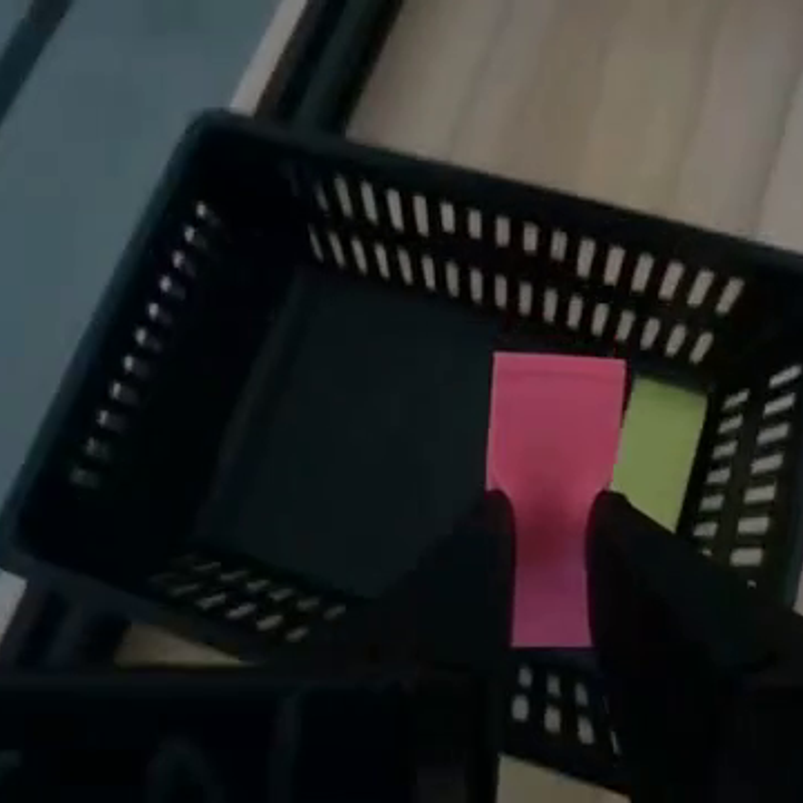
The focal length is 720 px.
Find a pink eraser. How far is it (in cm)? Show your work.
Position in the image: (556, 409)
Opposite edges: (537, 645), (560, 356)
Span in pixels = sqrt((560 - 537)^2 + (645 - 356)^2) = 290 px
Real span ≈ 4.0 cm
Depth = focal length * real span / span in pixels = 720 * 4.0 / 290 = 9.9 cm
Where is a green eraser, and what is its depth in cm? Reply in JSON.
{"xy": [663, 420], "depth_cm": 18.5}
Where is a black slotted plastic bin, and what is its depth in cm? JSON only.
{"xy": [253, 469], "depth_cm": 19.3}
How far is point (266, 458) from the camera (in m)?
0.193
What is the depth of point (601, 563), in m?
0.092
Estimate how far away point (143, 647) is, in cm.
18.4
